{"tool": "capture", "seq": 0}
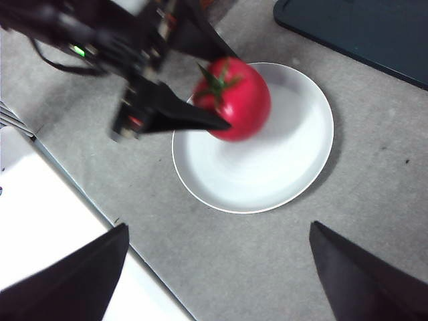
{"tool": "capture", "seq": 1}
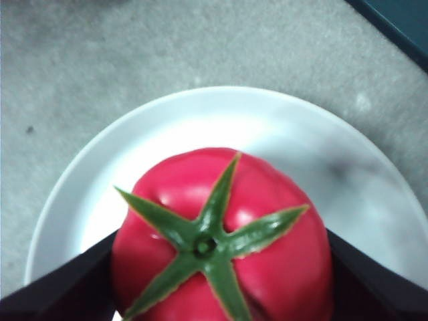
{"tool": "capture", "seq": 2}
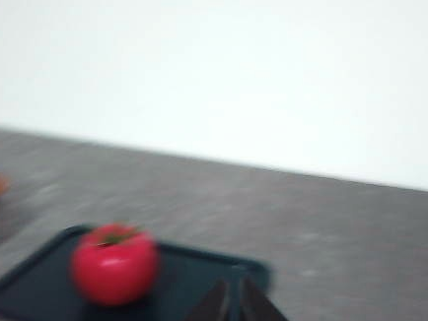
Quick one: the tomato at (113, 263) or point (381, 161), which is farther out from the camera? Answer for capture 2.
point (381, 161)
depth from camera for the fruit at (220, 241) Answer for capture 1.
roughly 0.086 m
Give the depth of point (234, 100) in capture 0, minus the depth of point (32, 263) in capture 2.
-0.221 m
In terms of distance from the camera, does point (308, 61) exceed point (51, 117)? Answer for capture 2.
no
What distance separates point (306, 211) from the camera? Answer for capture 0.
roughly 0.310 m
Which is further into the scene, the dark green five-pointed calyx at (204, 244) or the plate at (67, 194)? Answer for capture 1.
the plate
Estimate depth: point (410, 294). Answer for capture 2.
roughly 0.459 m
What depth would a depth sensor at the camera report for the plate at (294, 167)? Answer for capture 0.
roughly 0.326 m
